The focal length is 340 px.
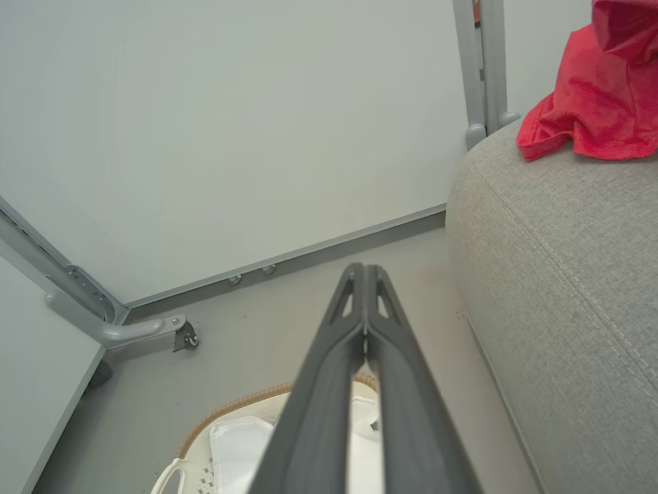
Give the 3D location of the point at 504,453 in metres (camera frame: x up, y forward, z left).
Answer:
(-0.273, 0.425, -0.231)

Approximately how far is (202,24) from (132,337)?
26.02 inches

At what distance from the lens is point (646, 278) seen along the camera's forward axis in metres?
0.19

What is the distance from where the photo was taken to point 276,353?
2.313 ft

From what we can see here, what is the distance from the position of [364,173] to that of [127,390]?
72.9cm

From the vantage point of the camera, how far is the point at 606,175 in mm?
248

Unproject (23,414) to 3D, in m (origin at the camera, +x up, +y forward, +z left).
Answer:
(-0.301, 0.615, 0.547)

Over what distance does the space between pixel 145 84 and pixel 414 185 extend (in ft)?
1.76

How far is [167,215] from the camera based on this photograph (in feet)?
2.48

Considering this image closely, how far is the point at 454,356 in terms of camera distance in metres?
0.55

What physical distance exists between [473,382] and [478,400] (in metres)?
0.03

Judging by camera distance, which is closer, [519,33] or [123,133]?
[519,33]

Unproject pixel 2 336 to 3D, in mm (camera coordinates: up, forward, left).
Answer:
(-162, 623, 589)

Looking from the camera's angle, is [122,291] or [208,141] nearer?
[208,141]

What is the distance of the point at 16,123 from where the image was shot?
2.066ft

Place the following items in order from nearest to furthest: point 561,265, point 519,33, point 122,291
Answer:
point 561,265 < point 519,33 < point 122,291

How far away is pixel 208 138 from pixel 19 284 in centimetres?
46.8

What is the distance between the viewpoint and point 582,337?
206 millimetres

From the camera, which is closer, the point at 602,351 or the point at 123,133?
the point at 602,351

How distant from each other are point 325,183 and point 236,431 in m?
0.47

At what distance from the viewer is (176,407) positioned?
70.3 centimetres

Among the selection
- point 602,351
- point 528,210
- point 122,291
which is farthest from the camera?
point 122,291

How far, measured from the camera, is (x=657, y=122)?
0.746ft
